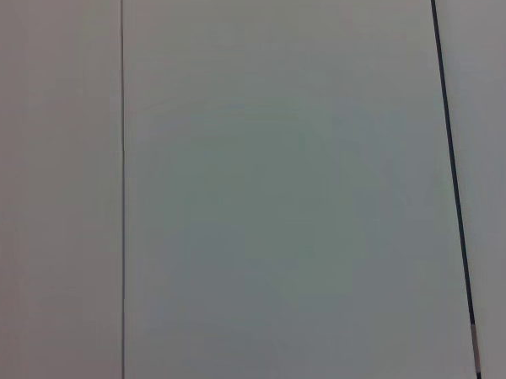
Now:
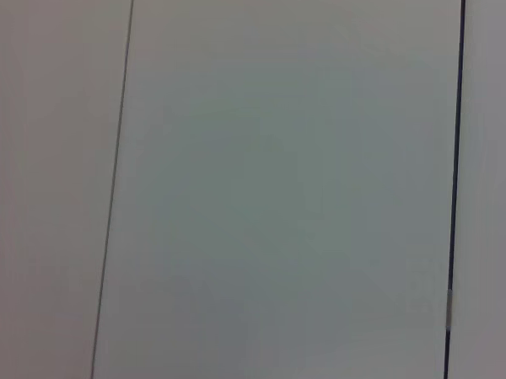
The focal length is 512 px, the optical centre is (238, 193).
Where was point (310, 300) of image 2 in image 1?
[335, 356]
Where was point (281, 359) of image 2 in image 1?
out of view
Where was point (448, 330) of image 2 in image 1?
[478, 372]
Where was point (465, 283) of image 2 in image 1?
[488, 320]
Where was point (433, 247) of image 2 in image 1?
[450, 287]
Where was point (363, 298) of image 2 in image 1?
[388, 348]
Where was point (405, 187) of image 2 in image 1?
[412, 231]
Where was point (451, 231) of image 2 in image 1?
[465, 269]
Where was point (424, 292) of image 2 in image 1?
[448, 335]
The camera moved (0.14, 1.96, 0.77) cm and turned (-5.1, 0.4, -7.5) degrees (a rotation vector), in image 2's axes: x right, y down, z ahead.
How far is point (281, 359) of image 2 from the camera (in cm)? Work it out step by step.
Match in image 1: out of view, so can't triangulate
Depth by eye ≈ 54.2 cm
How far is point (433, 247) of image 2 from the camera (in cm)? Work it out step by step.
Match in image 1: (450, 287)
Lens distortion: small
Without the rotation = (450, 287) rotated by (5.1, -0.4, 7.5) degrees = (432, 266)
Shift in y = 266 - 247 = 19 px
Pixels from centre = 266 - 193 = 73 px
Depth = (focal length · move down - pixels from centre · move ahead) / shift = (512 · 1.96 - 73 · 0.77) / 19 = (1003.52 - 56.21) / 19 = 947.31 / 19 = 49.9 cm
